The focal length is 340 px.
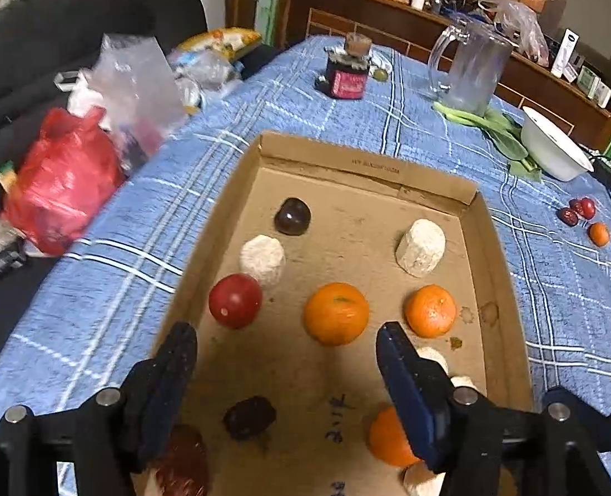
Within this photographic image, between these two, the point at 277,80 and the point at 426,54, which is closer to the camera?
the point at 277,80

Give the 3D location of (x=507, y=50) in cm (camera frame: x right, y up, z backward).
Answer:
(29.7, 28.1, -37.0)

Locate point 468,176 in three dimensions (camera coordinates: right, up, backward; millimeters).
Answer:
(184, 78, -347)

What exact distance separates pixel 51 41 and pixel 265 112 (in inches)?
31.33

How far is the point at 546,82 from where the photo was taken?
0.739m

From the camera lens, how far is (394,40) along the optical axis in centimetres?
91.0

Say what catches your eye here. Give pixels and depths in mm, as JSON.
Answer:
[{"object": "dark date", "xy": [249, 417], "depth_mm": 149}, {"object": "red tomato", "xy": [235, 300], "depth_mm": 176}, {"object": "cardboard tray", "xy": [501, 286], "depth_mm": 220}, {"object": "smaller orange", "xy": [430, 311], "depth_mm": 197}, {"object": "blue checked tablecloth", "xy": [106, 286], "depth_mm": 184}]

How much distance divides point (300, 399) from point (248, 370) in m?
0.033

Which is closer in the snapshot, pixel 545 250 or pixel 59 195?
pixel 545 250

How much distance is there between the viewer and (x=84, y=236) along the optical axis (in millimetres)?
213

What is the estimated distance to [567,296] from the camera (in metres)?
0.260

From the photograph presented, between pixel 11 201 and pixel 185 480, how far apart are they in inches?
22.41

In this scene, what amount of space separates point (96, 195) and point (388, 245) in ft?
1.699

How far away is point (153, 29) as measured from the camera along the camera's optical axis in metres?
0.859

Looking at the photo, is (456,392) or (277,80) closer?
(456,392)

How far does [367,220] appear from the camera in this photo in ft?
0.898

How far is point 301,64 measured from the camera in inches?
18.26

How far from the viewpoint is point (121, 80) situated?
1.706 ft
